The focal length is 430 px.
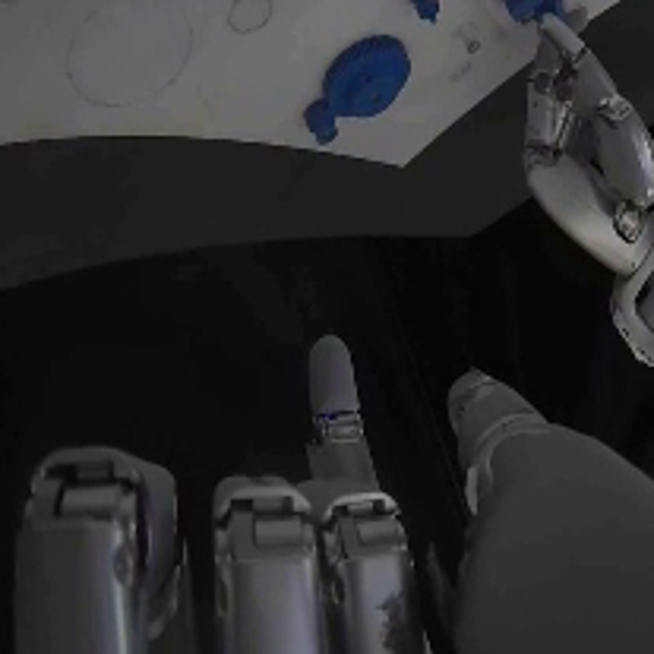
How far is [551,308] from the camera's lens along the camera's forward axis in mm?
914

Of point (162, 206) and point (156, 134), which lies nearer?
point (156, 134)

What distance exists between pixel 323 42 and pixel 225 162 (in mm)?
111

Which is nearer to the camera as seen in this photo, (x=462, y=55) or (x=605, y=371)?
(x=462, y=55)

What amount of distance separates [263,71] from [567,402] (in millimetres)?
936

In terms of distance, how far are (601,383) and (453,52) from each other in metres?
0.87

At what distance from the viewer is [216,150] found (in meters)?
0.31

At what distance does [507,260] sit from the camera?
940 millimetres

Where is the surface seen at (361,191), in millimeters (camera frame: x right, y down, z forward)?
(36, -124, 483)

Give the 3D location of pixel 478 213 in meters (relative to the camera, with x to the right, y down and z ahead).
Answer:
(0.265, -0.172, 0.737)

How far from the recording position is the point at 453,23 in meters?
0.27

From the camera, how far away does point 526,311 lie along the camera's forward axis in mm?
927

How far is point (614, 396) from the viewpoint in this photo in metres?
0.89

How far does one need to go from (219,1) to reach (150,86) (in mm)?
55

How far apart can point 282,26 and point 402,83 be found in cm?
10.3

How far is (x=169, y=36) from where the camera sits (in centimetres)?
20.4

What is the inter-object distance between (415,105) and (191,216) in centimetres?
20.6

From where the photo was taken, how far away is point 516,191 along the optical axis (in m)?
0.70

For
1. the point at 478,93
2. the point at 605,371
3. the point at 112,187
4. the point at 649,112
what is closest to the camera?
the point at 112,187

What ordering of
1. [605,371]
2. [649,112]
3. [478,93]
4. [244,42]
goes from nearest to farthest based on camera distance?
1. [244,42]
2. [478,93]
3. [649,112]
4. [605,371]

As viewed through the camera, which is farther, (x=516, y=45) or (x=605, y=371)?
(x=605, y=371)

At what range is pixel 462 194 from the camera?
0.62m

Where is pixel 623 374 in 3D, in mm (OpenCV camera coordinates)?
(730, 68, 883)
